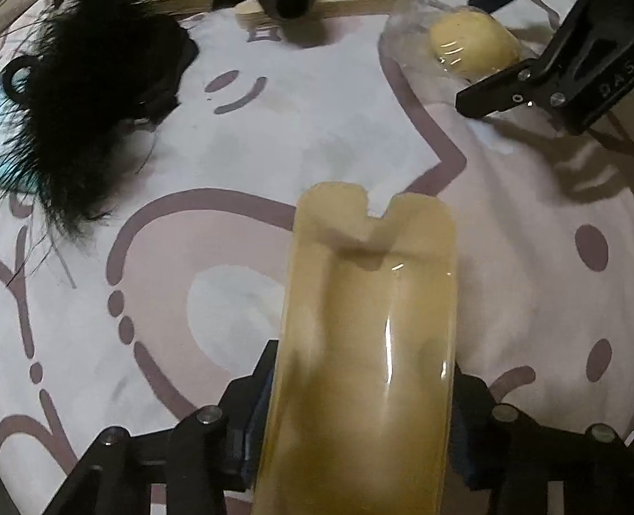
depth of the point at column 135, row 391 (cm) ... 13.4
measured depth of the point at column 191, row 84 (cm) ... 19.4
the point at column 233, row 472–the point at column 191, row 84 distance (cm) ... 21.4
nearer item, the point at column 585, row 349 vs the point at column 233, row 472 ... point at column 233, row 472
